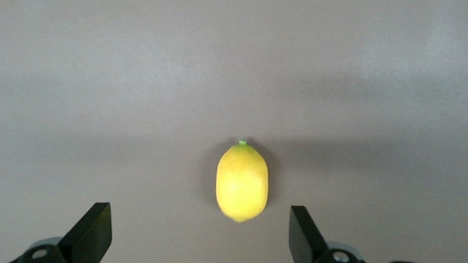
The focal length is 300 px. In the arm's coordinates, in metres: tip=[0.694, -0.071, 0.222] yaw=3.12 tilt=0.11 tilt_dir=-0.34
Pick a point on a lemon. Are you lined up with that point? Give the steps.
Lemon: pixel (243, 171)
Where the gripper would land: (228, 150)
Error right in the image ≈ 0.016 m
Error up in the image ≈ -0.019 m
Image right, in the arm's axes = (cos(yaw), sin(yaw)) = (cos(3.12), sin(3.12)) = (-1.000, 0.022)
Image up, in the arm's axes = (-sin(yaw), cos(yaw)) = (-0.022, -1.000)
Move = error right * image right + error up * image up = 0.016 * (-1.000, 0.022) + (-0.019) * (-0.022, -1.000) = (-0.016, 0.019) m
New position = tip + move = (0.694, -0.071) + (-0.016, 0.019) = (0.678, -0.052) m
Distance to move = sqrt((-0.016)^2 + 0.019^2) = 0.025 m
Lined up (within 0.02 m)? 0.025 >= 0.02, so no
